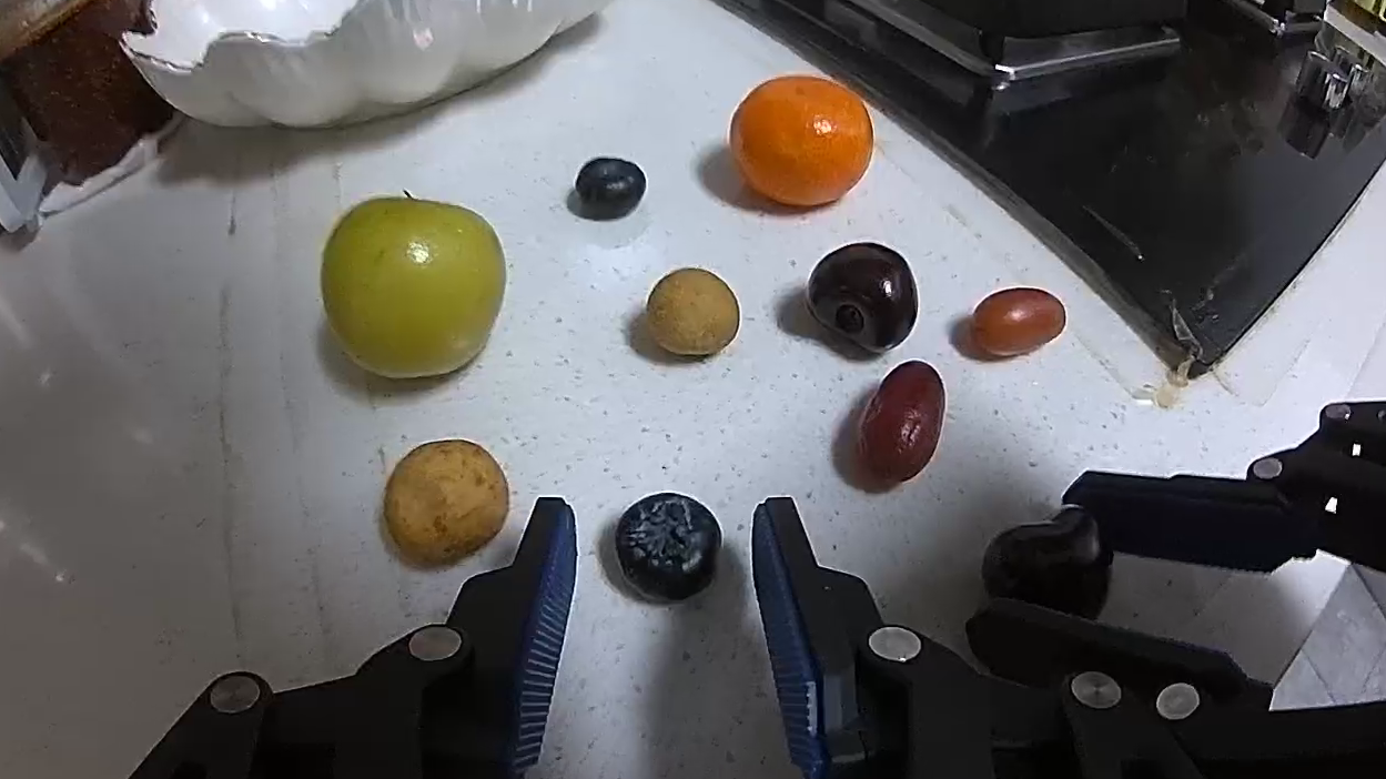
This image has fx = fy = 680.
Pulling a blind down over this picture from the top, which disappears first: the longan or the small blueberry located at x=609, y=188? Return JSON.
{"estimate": "the small blueberry"}

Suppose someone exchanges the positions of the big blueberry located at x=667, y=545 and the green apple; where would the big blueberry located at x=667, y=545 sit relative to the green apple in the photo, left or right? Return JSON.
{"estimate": "left"}

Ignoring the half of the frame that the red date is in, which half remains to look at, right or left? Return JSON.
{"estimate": "left"}

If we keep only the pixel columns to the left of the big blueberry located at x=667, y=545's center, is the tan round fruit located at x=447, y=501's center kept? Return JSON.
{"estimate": "yes"}

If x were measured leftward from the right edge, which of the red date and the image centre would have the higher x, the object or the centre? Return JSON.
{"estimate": "the centre"}

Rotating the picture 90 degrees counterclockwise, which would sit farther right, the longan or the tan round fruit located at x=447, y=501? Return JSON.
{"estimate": "the tan round fruit"}

